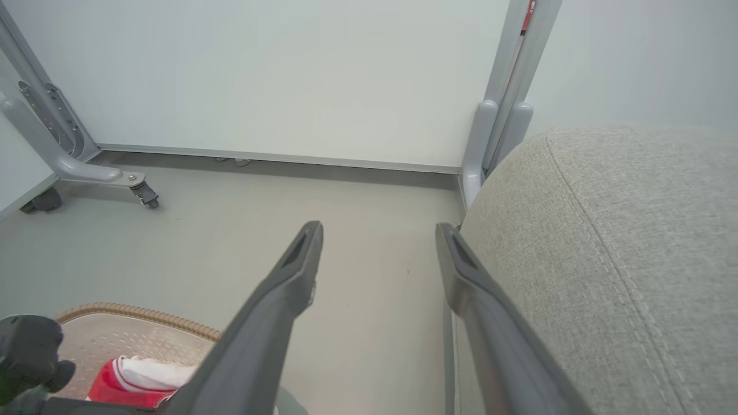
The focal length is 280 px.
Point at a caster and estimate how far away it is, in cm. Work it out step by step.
Pixel: (142, 191)
Endpoints: (136, 185), (156, 206)
Span in pixels = √((156 - 136)² + (206 - 185)²) = 29 px
Physical span ≈ 6.1 cm
Distance from the camera = focal length · physical span / span in pixels = 280 · 6.1 / 29 = 58.9 cm
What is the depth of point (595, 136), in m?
0.24
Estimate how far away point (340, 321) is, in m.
0.46
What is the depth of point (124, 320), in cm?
32.0
